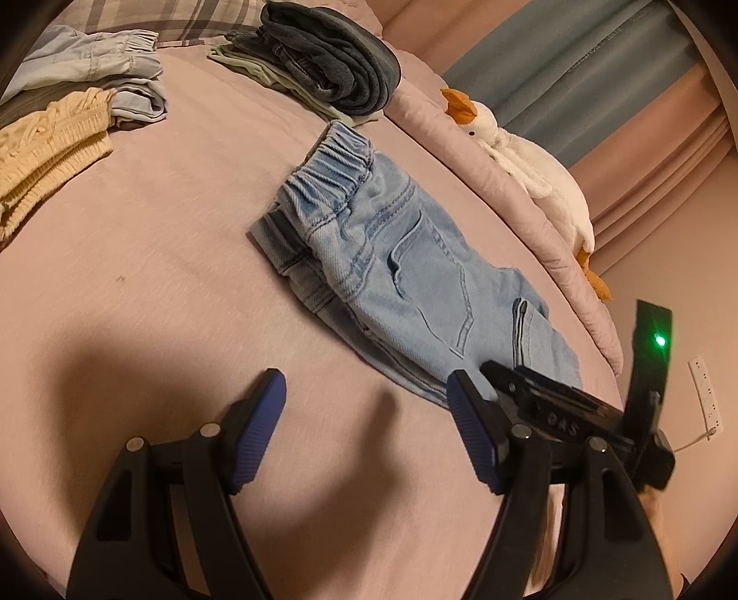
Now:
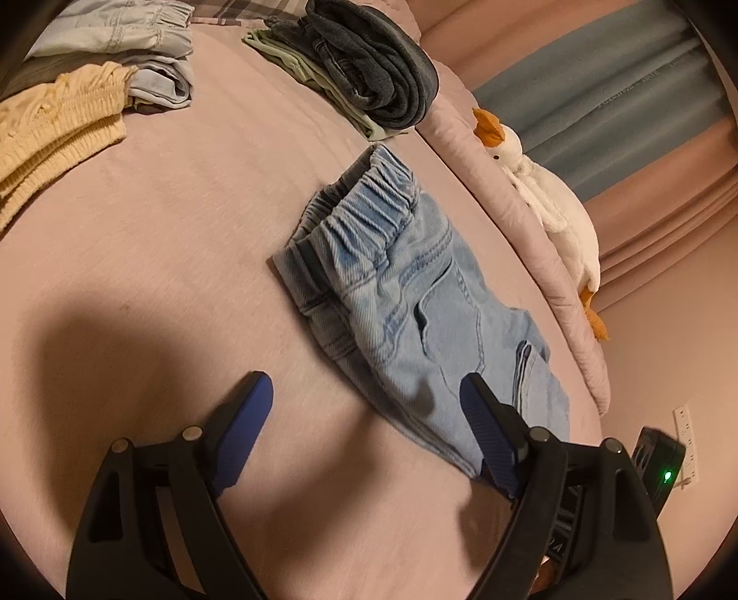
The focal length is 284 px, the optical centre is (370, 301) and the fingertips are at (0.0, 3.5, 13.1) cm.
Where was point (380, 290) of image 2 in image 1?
[344, 234]
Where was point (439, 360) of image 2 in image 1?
[422, 309]
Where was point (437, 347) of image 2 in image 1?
[417, 297]
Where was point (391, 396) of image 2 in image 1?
[373, 339]
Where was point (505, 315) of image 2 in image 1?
[493, 275]
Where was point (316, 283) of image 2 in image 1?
[290, 244]
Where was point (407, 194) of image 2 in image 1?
[362, 155]
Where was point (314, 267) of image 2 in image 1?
[287, 231]
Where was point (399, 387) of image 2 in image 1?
[374, 317]
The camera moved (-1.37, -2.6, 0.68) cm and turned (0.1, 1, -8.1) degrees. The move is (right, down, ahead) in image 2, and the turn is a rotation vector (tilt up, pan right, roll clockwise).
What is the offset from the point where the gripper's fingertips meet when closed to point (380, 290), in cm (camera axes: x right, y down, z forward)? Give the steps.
In image 1: (344, 234)
Lens distortion: small
Without the rotation = (344, 234) rotated by (-0.1, -1, 8.1) degrees = (349, 231)
Shift in y = 231 - 290 = -59 px
Pixels from centre = 231 - 301 = -70 px
Depth = (focal length × move down - pixels from centre × move ahead) / shift = (284 × (-2.6) - (-70) × 0.68) / (-59) = (-738.4 - (-47.6)) / (-59) = -690.8 / (-59) = 11.7 cm
Right of the camera = (x - centre x) × depth / focal length = (380 - 370) × 11.7 / 284 = 0.4 cm
Down from the camera = (y - centre y) × depth / focal length = (290 - 301) × 11.7 / 284 = -0.5 cm
From the fingertips = (right, down, depth) - fingertips = (0.4, -0.5, 11.7) - (0.0, 3.5, 13.1) = (0.4, -4.0, -1.4) cm
Would the fingertips close on that exact spot? no
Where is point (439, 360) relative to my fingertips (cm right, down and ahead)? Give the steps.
In image 1: (422, 309)
Lens distortion: small
Without the rotation = (422, 309) rotated by (-0.1, -1, 8.1) degrees = (415, 316)
Shift in y = 316 - 360 = -44 px
Pixels from centre = 316 - 301 = 15 px
Depth = (focal length × move down - pixels from centre × move ahead) / shift = (284 × (-2.6) - 15 × 0.68) / (-44) = (-738.4 - 10.2) / (-44) = -748.6 / (-44) = 17.0 cm
Right of the camera ≈ 4.3 cm
Down from the camera ≈ 3.6 cm
From the fingertips = (right, down, depth) - fingertips = (4.3, 3.6, 17.0) - (0.0, 3.5, 13.1) = (4.3, 0.1, 3.9) cm
Would the fingertips close on that exact spot? no
